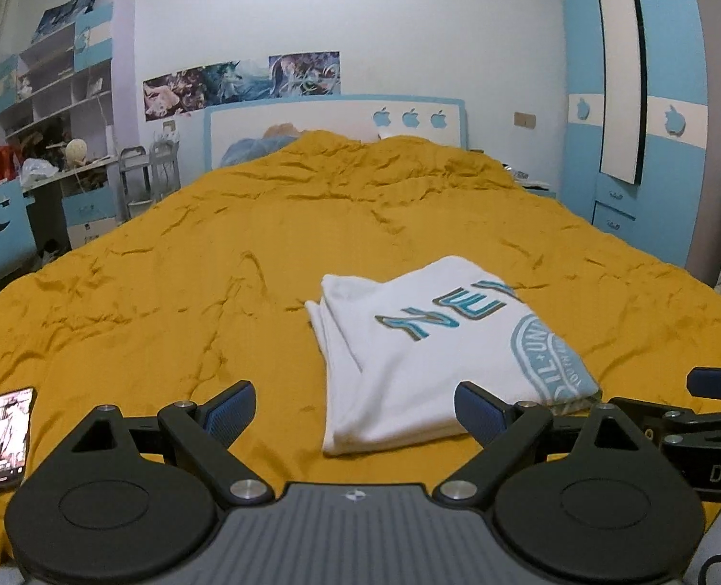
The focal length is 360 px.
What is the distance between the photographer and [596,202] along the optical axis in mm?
1867

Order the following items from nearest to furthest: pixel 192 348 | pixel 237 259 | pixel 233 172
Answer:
pixel 192 348 → pixel 237 259 → pixel 233 172

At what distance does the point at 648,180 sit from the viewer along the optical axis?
136.2 centimetres

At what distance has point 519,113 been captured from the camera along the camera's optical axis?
201.0 centimetres

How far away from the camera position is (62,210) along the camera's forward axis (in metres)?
1.712

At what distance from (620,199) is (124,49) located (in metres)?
3.179

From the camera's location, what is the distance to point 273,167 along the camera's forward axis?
4.820 feet

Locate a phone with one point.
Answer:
(5, 441)

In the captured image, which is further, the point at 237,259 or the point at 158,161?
the point at 158,161

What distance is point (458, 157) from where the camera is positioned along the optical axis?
1.606 meters

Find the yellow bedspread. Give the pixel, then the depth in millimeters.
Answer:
(209, 278), 588 millimeters

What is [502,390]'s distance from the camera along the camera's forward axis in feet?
0.888

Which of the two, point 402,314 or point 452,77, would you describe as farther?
point 452,77

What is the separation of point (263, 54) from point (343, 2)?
23.52 inches

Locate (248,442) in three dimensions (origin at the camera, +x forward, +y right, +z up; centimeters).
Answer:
(24.7, -8.5, -11.5)

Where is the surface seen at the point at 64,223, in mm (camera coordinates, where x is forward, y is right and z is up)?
(1779, -2018, 487)

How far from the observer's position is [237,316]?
470 mm

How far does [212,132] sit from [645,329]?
7.486ft

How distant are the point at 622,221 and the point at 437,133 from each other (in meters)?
1.250
